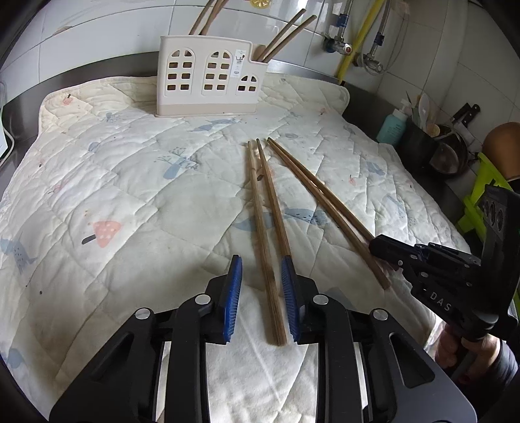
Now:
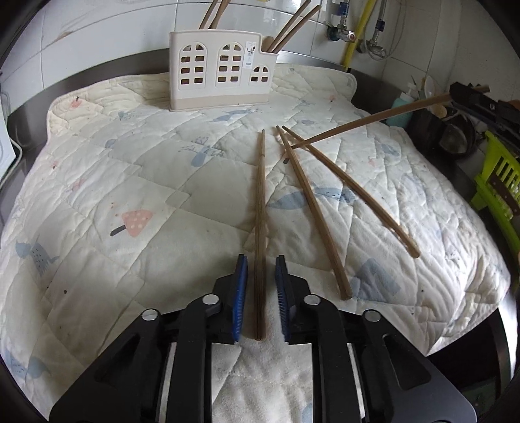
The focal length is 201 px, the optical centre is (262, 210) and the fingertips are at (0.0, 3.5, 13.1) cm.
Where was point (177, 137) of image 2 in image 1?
[156, 146]
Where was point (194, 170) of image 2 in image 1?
[166, 182]
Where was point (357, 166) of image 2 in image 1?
[335, 185]
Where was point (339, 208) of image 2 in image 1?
[308, 231]
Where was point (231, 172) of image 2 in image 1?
[201, 188]
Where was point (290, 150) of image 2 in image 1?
[265, 166]
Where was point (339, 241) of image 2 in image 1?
[302, 268]
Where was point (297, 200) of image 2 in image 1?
[264, 221]
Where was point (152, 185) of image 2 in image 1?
[125, 196]
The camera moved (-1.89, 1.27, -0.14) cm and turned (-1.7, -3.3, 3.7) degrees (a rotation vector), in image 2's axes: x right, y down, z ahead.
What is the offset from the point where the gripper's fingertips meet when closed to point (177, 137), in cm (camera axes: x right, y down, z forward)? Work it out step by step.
In image 1: (156, 146)
Lens distortion: too large to triangulate
Depth by eye ≈ 22.2 cm
Right of the camera ≈ -10.5 cm
Down from the camera ≈ -9.0 cm
Offset = (right, down, depth) - fingertips = (-10.5, -9.0, 22.2) - (0.0, 3.5, 13.1) = (-10.5, -12.5, 9.1) cm
Between the fingers? no
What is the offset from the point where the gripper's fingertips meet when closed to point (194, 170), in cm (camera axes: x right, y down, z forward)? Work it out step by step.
In image 1: (166, 182)
Lens distortion: too large to triangulate
Depth by eye ≈ 18.3 cm
Right of the camera ≈ -6.5 cm
Down from the camera ≈ -3.9 cm
Offset = (right, down, depth) - fingertips = (-6.5, -3.9, 18.3) - (0.0, 3.5, 13.1) = (-6.5, -7.4, 5.2) cm
Between the fingers? no
